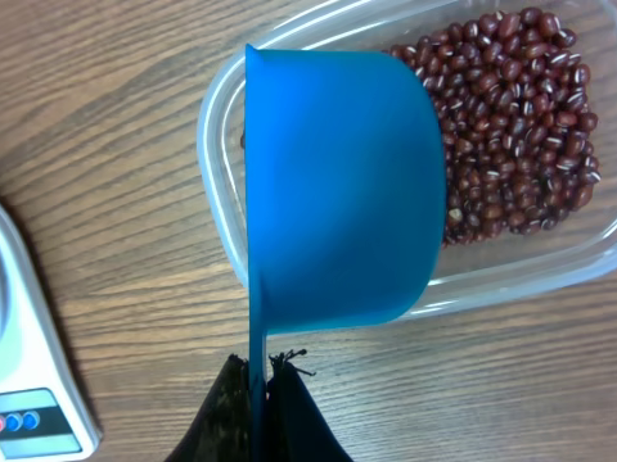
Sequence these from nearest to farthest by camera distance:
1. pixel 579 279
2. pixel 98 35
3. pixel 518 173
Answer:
pixel 579 279 < pixel 518 173 < pixel 98 35

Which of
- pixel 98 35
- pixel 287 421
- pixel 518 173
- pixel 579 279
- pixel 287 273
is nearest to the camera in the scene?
pixel 287 421

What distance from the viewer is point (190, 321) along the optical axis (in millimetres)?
252

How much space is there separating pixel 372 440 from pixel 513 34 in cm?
22.7

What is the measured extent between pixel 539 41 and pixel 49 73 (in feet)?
0.801

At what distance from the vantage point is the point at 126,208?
23.9 centimetres

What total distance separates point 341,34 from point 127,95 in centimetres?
12.0

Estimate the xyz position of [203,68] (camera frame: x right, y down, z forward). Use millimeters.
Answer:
(-56, -87, 218)

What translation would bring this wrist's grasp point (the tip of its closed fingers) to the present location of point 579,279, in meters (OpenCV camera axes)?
(0.102, -0.018, 0.058)

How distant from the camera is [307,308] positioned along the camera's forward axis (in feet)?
0.305

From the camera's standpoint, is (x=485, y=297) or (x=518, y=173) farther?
(x=518, y=173)

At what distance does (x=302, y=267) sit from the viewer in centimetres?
8.9

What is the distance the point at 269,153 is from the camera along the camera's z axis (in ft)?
0.279

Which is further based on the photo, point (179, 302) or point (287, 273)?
point (179, 302)

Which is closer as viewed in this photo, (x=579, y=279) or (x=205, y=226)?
(x=579, y=279)

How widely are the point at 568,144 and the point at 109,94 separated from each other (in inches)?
8.82

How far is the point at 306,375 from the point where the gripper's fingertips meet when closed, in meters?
0.166

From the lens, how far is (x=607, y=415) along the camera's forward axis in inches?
9.42

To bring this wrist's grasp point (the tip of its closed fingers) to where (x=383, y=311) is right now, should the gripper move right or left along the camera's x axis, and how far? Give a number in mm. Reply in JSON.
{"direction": "right", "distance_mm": 26}

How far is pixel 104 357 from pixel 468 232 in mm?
233

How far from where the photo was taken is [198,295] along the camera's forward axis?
247mm

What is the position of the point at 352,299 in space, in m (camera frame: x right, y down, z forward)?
(0.010, 0.015, 0.095)

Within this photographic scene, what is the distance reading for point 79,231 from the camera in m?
0.245

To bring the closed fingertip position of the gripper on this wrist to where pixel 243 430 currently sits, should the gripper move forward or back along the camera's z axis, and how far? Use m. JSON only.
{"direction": "back", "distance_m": 0.033}

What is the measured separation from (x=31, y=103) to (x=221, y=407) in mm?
244

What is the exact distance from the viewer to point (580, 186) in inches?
6.78

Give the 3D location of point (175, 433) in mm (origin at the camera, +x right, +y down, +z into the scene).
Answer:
(-89, 136, 271)
